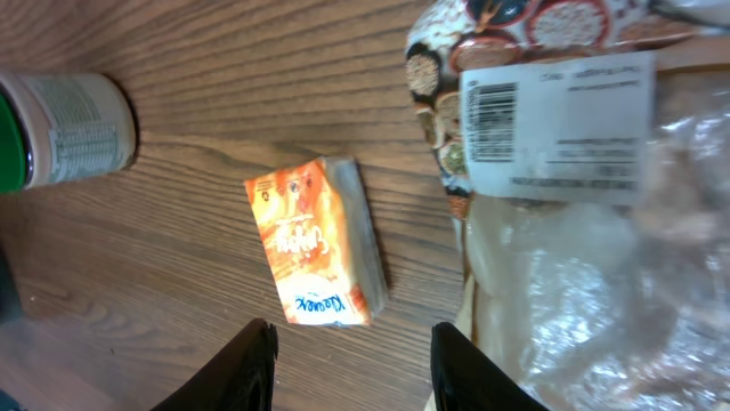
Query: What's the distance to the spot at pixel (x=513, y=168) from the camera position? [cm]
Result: approx. 11.2 cm
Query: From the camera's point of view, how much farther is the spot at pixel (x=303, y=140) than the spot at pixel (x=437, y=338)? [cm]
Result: approx. 9.8 cm
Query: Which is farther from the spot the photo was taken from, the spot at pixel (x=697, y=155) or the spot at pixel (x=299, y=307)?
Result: the spot at pixel (x=299, y=307)
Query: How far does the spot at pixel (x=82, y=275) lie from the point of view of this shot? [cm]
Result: approx. 34.2 cm
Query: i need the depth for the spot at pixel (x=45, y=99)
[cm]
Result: approx. 19.8 cm
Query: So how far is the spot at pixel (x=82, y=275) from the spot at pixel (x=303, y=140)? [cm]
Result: approx. 29.7 cm
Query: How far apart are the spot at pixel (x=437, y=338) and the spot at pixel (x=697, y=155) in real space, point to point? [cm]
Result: approx. 7.7 cm
